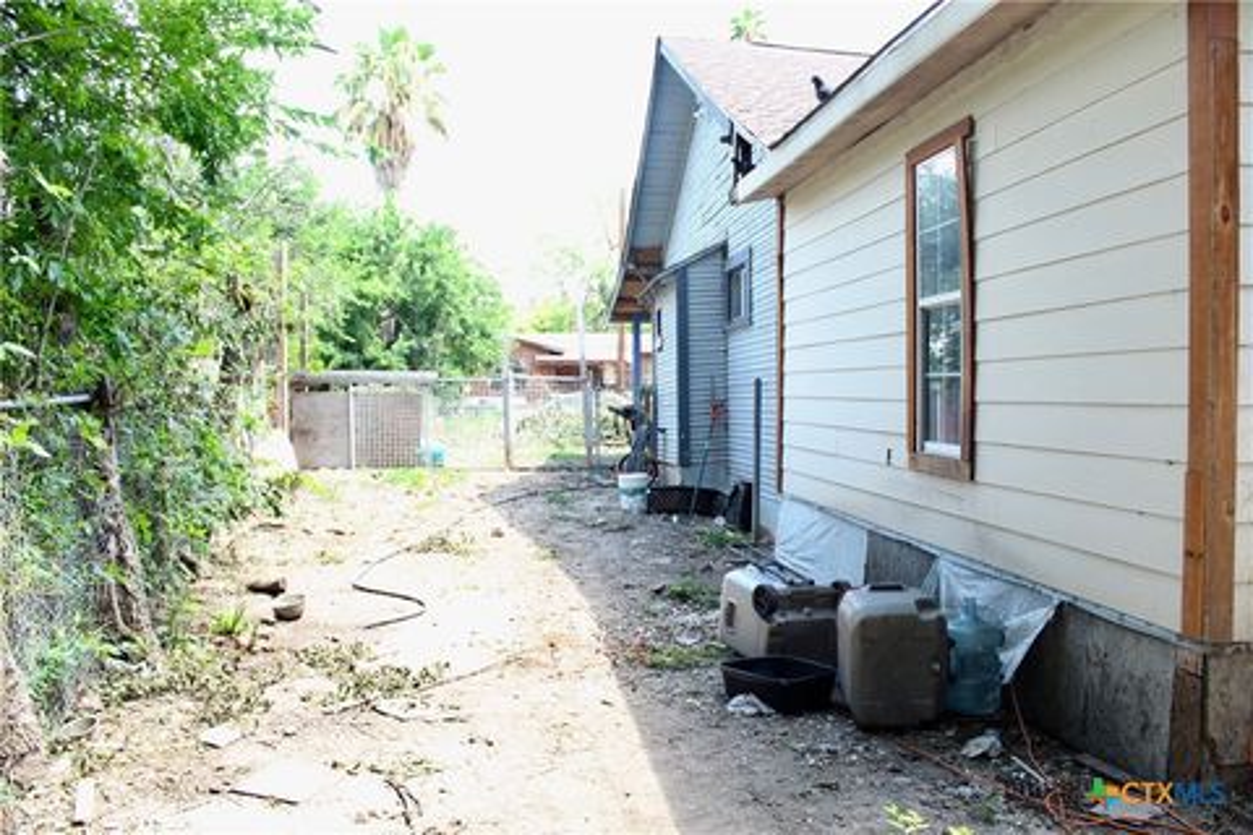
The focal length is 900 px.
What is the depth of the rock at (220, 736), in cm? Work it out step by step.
Opposite edges: (199, 742), (240, 731)
Real span: about 19.4 cm
Apparent span = sqrt((240 - 199)^2 + (742 - 731)^2) = 42 px
Distance from the camera = focal length * real span / apparent span = 900 * 19.4 / 42 = 415.7 cm
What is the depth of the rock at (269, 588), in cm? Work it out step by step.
Opposite edges: (247, 590), (287, 585)
Real span: about 31.3 cm
Apparent span = sqrt((287 - 247)^2 + (590 - 585)^2) = 40 px
Distance from the camera = focal length * real span / apparent span = 900 * 31.3 / 40 = 704.2 cm
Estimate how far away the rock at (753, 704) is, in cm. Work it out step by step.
Opposite edges: (725, 709), (773, 709)
Real span: about 23.7 cm
Apparent span = 773 - 725 = 48 px
Distance from the camera = focal length * real span / apparent span = 900 * 23.7 / 48 = 444.4 cm
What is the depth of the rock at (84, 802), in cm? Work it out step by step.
Opposite edges: (87, 778), (83, 825)
Real span: about 17.8 cm
Apparent span = sqrt((87 - 83)^2 + (825 - 778)^2) = 47 px
Distance from the camera = focal length * real span / apparent span = 900 * 17.8 / 47 = 340.9 cm
